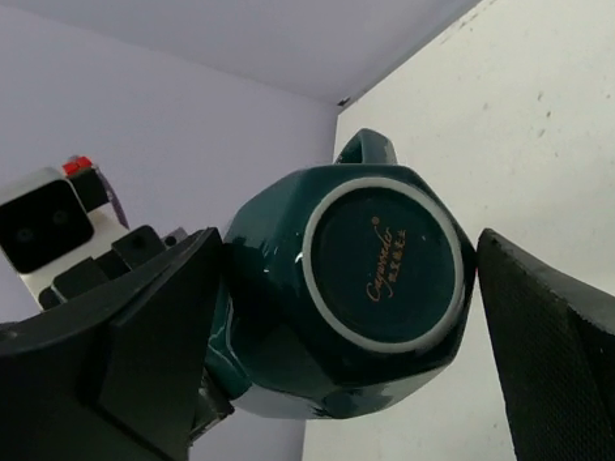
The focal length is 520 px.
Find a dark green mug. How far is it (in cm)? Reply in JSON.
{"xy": [344, 301], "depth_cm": 11.6}
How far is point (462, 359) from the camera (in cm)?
55.9
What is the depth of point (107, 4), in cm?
85.1
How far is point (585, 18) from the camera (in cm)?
50.7
